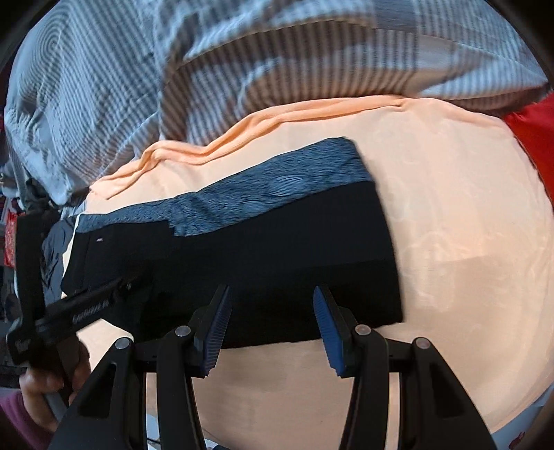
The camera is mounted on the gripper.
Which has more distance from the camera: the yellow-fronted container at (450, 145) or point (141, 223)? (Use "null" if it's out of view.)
null
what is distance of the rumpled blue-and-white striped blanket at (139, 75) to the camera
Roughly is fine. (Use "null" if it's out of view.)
206 mm
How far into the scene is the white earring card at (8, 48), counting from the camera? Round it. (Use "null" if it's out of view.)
null
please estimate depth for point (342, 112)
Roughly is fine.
241 mm
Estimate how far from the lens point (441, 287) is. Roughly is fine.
146 mm
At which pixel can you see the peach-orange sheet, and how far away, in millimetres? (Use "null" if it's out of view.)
(449, 214), 163 mm
